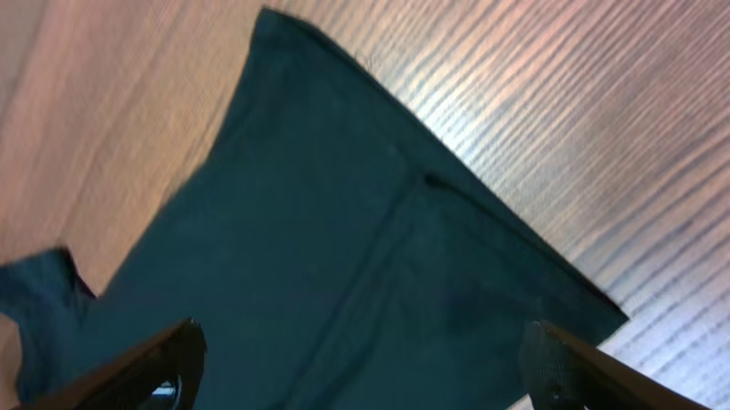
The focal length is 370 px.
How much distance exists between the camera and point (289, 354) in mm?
318

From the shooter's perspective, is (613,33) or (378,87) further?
(378,87)

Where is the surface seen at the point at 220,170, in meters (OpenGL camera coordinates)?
(-0.126, 0.030, -0.331)

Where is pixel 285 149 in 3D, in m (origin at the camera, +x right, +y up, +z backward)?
(-0.062, 0.044, -0.304)

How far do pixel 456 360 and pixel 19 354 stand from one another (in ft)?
1.854

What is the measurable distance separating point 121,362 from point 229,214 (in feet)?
0.901

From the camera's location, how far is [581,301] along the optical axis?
230mm

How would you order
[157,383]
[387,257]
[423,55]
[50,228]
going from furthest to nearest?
[50,228], [387,257], [423,55], [157,383]

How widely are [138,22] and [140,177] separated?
0.495ft

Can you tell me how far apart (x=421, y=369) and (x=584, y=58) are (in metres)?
0.235

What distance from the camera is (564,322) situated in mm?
235

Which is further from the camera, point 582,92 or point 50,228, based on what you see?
point 50,228

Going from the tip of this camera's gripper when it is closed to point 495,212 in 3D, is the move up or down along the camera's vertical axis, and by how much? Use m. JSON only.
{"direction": "up", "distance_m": 0.029}

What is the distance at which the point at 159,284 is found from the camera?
373mm

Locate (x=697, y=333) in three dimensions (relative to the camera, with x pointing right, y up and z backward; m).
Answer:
(0.191, -0.074, -0.209)

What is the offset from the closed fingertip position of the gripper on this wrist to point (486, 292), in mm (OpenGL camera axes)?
(85, -26, -157)

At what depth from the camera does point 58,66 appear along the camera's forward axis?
40.8 cm

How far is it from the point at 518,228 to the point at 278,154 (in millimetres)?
192

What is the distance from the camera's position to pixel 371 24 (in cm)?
26.8

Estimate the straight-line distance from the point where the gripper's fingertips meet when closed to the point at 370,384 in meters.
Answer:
0.224

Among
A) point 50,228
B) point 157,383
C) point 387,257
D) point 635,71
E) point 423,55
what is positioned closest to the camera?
point 157,383

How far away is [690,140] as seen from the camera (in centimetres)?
20.3

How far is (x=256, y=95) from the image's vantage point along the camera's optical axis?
0.311 m

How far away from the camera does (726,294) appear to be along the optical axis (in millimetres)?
203

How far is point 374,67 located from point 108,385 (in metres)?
0.251

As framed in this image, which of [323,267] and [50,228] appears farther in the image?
[50,228]

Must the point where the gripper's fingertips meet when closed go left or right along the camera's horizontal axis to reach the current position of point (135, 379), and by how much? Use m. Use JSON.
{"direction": "left", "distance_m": 0.042}
